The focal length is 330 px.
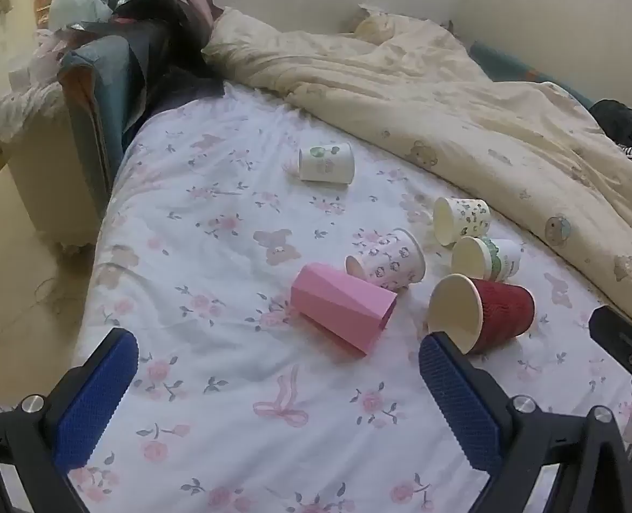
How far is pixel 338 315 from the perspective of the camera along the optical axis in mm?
308

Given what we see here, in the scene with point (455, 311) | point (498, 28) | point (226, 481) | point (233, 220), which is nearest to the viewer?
point (226, 481)

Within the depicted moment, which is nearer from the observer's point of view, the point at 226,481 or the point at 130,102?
the point at 226,481

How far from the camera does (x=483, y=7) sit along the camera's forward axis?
1181mm

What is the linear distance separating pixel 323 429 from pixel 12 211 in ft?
5.08

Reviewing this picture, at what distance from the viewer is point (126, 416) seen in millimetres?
221

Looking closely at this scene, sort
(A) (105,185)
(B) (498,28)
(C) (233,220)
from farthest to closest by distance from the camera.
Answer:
(B) (498,28)
(A) (105,185)
(C) (233,220)

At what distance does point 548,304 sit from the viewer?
391 millimetres

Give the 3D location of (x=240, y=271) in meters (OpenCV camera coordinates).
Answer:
(-0.086, 0.017, 0.374)

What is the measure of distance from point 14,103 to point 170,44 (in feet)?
1.81

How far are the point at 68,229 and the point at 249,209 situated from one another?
713mm

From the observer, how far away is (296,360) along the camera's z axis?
0.31 m

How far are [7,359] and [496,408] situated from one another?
1.10 metres

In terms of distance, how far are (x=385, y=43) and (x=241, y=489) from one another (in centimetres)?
141.6

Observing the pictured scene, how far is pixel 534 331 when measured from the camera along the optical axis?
364mm

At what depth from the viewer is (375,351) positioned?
328 mm

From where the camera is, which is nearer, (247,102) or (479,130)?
(479,130)

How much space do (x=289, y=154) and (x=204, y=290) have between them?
319 mm

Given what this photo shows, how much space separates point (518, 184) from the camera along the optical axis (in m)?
0.49

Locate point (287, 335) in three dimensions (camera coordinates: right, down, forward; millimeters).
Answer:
(-27, 78, 325)

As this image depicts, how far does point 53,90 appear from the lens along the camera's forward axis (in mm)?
496

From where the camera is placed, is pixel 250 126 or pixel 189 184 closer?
pixel 189 184

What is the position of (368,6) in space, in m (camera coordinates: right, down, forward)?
(0.297, -1.202, 1.275)
